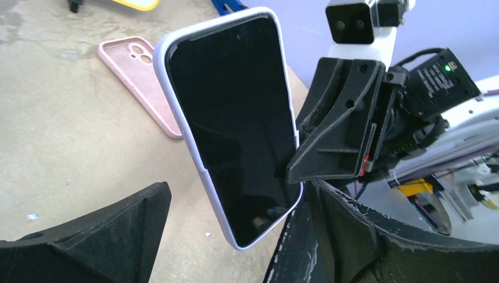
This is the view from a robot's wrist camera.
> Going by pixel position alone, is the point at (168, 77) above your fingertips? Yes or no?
yes
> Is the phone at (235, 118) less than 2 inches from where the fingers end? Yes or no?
yes
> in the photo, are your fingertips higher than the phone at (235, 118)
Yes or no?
no
